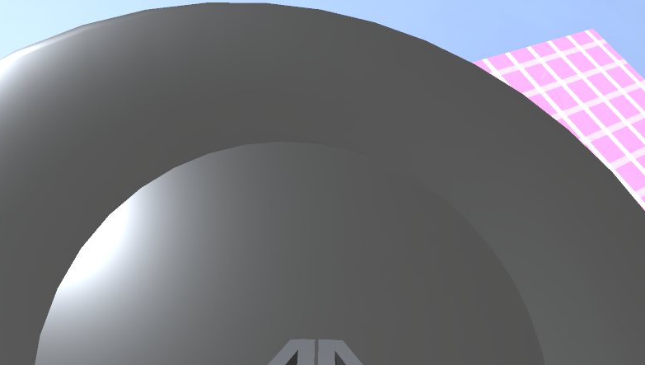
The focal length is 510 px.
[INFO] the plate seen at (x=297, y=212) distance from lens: 6.6 in.
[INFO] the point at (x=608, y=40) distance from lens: 10.8 in.
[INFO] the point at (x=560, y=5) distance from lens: 11.2 in.
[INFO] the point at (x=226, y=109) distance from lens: 7.0 in.
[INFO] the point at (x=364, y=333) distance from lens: 5.9 in.
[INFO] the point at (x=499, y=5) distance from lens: 10.6 in.
